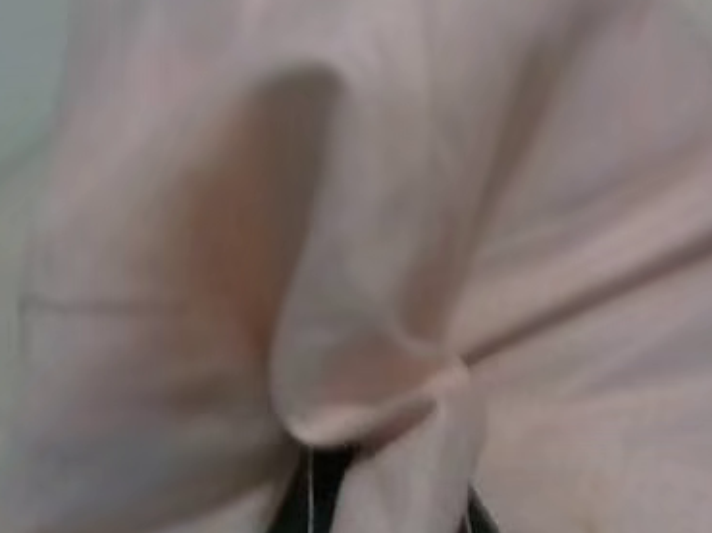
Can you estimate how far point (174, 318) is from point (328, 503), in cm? Around 3.1 centimetres.
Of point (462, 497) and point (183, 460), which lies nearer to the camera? Point (462, 497).
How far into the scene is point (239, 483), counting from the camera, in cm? Around 9.8 centimetres.
